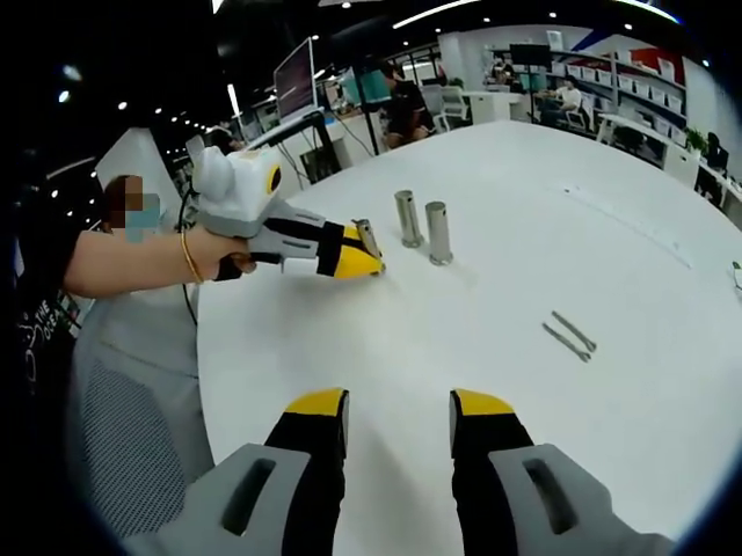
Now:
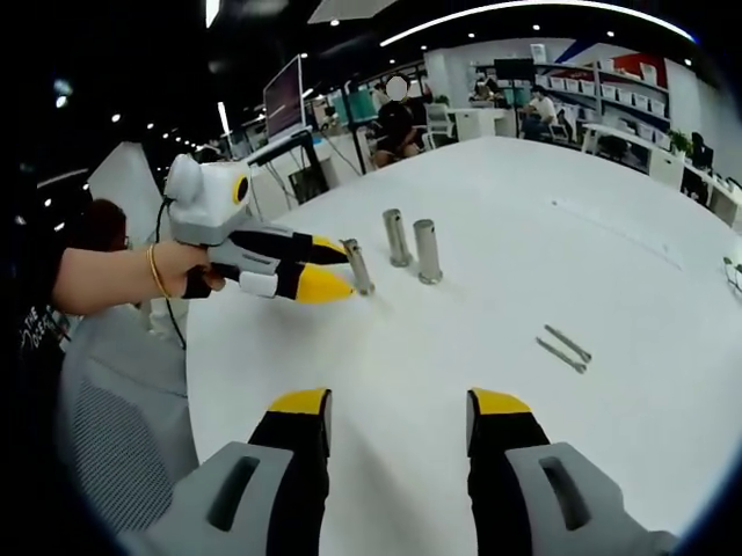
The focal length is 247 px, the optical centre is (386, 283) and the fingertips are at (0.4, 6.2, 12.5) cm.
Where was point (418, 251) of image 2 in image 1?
[429, 232]
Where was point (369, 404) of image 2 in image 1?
[378, 385]
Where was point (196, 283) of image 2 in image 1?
[228, 267]
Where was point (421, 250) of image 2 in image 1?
[432, 232]
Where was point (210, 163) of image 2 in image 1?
[236, 154]
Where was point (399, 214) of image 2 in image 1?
[411, 196]
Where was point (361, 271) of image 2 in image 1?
[373, 251]
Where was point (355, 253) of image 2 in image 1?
[367, 233]
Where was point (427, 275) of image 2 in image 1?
[437, 256]
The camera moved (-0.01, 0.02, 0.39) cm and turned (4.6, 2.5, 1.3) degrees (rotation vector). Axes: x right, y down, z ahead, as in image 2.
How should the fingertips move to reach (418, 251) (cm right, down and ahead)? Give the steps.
In image 1: (429, 232)
Lens distortion: small
Corrected for the turn = (429, 232) rotated by (-4.6, -2.5, -1.3) degrees = (417, 252)
Shift in x = 417 − 418 = -1 px, too small to triangulate
Depth by eye ≈ 23.5 cm
Right of the camera = (x − centre x) × depth ÷ focal length = (418 − 386) × 23.5 ÷ 247 = 3.0 cm
Down from the camera = (y − centre y) × depth ÷ focal length = (251 − 283) × 23.5 ÷ 247 = -3.0 cm
Offset = (right, down, depth) − fingertips = (3.0, -3.0, 23.5) − (0.4, 6.2, 12.5) = (2.6, -9.2, 11.0) cm
Between the fingers? no
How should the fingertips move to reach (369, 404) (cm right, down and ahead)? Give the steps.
In image 1: (378, 385)
Lens distortion: small
Corrected for the turn = (378, 385) rotated by (-4.6, -2.5, -1.3) degrees = (369, 410)
Shift in y = 410 − 404 = 6 px, too small to triangulate
Depth by eye ≈ 16.6 cm
Right of the camera ≈ -1.3 cm
Down from the camera ≈ 9.0 cm
Offset = (right, down, depth) − fingertips = (-1.3, 9.0, 16.6) − (0.4, 6.2, 12.5) = (-1.7, 2.8, 4.1) cm
Between the fingers? no
